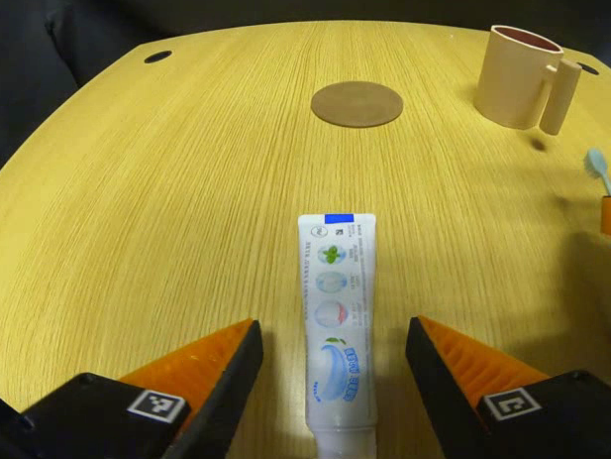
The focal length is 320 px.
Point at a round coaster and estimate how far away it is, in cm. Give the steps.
Position in the image: (356, 105)
Edge pixels: (311, 104), (402, 104)
Size in pixels = 402 - 311 = 91 px
Actual size ≈ 8.6 cm
Distance from the camera = focal length × actual size / size in pixels = 320 × 8.6 / 91 = 30.2 cm
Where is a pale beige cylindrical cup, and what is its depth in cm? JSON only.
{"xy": [511, 95], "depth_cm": 23.9}
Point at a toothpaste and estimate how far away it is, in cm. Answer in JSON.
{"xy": [348, 402], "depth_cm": 11.0}
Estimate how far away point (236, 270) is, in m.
0.17
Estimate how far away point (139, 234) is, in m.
0.19
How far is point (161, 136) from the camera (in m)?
0.26
